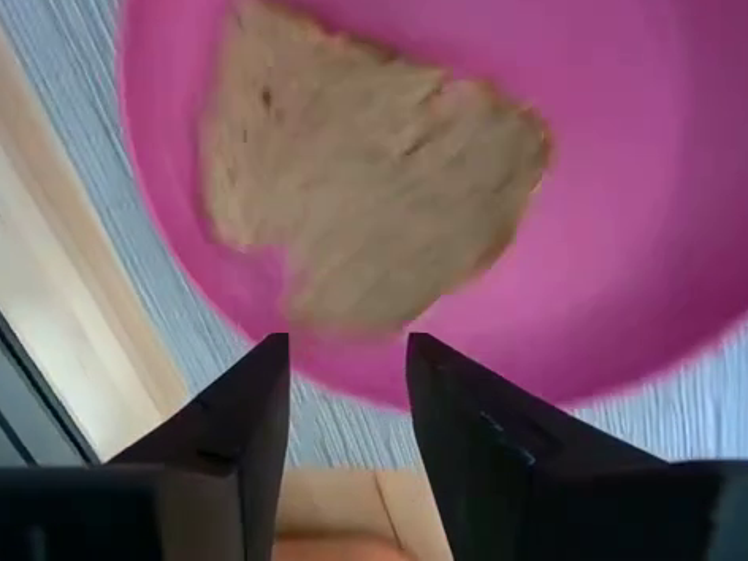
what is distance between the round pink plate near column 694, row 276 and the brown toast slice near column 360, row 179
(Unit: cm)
I get 10 cm.
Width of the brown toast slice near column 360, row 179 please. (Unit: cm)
I'd estimate 11 cm.
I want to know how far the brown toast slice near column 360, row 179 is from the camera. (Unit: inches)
Roughly 7 in from the viewpoint.
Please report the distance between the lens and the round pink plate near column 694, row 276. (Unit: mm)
It's 151 mm away.
